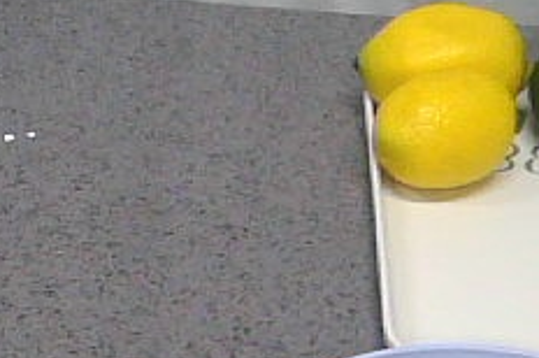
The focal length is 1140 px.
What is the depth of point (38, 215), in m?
0.544
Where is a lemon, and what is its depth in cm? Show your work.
Pixel: (447, 122)
Edges: (375, 130), (514, 130)
Size in the image = 514 - 375 = 139 px
Real size ≈ 6.7 cm
Depth = focal length · real size / size in the image = 1140 · 6.7 / 139 = 54.9 cm
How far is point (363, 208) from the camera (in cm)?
56.1
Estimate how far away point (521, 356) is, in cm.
43.6
